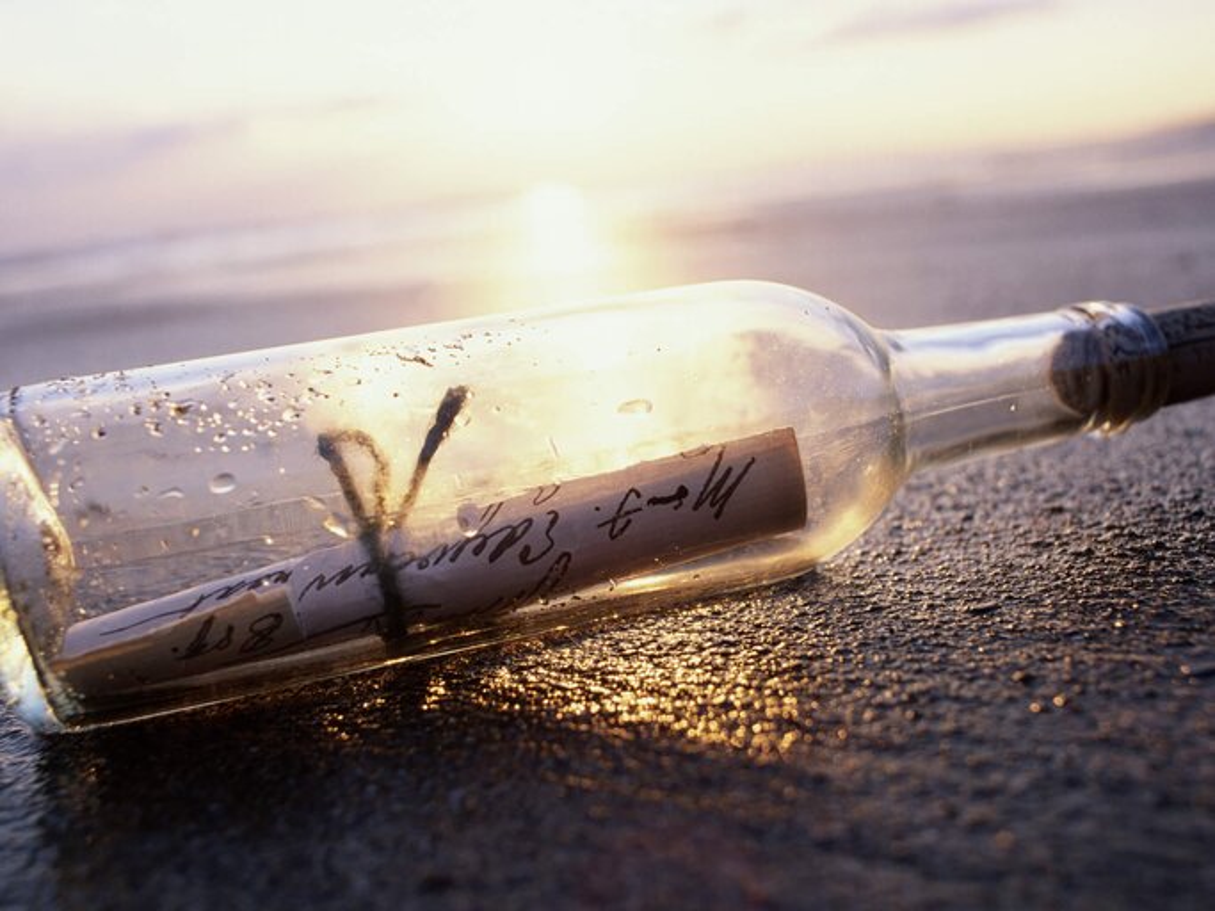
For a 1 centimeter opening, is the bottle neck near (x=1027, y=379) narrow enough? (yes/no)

No

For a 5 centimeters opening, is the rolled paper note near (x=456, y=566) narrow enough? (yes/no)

Yes

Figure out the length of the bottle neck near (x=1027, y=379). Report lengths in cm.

6.9 centimeters

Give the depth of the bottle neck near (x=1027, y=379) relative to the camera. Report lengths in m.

0.458 meters

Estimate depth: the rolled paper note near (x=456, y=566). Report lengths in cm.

40.3 centimeters

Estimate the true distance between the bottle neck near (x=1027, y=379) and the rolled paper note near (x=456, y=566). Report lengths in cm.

16.1 centimeters

